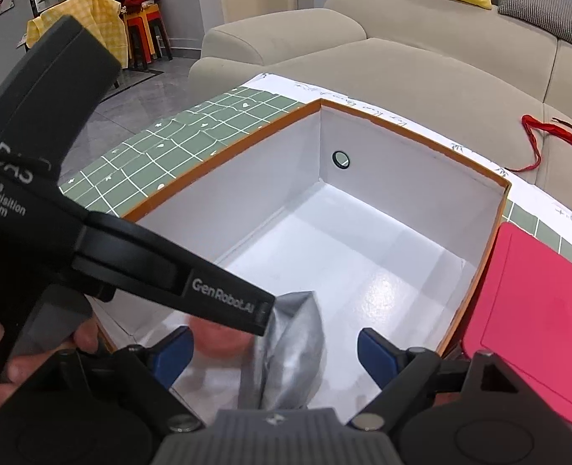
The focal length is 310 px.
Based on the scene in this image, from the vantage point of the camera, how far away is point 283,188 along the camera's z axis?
33.9cm

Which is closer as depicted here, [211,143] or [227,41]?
[211,143]

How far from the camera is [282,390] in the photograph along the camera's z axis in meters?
0.190

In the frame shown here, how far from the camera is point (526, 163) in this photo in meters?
0.461

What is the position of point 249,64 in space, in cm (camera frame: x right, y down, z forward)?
(-9.8, -47.8, 79.6)

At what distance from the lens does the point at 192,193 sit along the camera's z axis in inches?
9.48

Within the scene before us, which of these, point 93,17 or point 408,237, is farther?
point 93,17

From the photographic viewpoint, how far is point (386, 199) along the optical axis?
0.332m

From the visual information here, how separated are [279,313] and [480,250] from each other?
208mm

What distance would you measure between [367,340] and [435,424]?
69 millimetres

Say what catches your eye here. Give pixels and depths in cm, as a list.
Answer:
- flat red lid (533, 310): 13.6 cm
- beige sofa (407, 71): 71.0 cm
- ball (219, 340): 21.0 cm
- box (405, 134): 26.7 cm
- silver pouch (293, 352): 20.5 cm

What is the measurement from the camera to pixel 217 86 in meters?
0.837

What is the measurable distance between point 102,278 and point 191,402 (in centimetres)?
18.0

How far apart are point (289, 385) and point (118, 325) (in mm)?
155

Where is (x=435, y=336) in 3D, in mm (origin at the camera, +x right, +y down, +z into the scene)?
(133, 90, 245)

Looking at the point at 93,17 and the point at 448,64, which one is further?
the point at 93,17

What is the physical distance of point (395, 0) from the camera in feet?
3.031

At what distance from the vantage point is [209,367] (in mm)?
237
